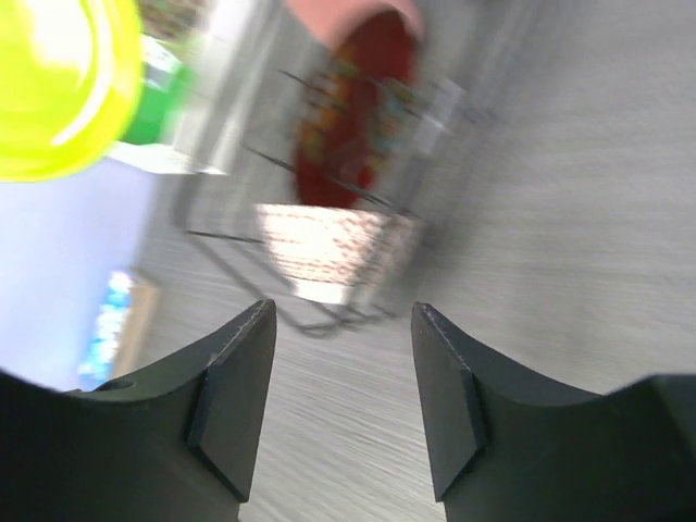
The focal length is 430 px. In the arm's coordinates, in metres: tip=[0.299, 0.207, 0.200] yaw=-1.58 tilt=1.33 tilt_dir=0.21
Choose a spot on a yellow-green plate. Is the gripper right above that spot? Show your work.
Yellow-green plate: at (71, 60)
Spot straight below the gripper: (527, 365)
Error right in the picture ≈ -0.124 m
Error up in the picture ≈ 0.141 m
Picture right, in the arm's axes = (cos(yaw), sin(yaw)) = (cos(-1.58), sin(-1.58)) = (-0.009, -1.000)
Picture up, in the arm's axes = (-sin(yaw), cos(yaw)) = (1.000, -0.009)
Move = error right * picture right + error up * picture up = -0.124 * (-0.009, -1.000) + 0.141 * (1.000, -0.009) = (0.142, 0.123) m
New position = tip + move = (0.299, 0.207) + (0.142, 0.123) = (0.441, 0.330) m
Distance to move = sqrt(0.142^2 + 0.123^2) = 0.188 m
Lined up (within 0.02 m)? 0.188 >= 0.02, so no
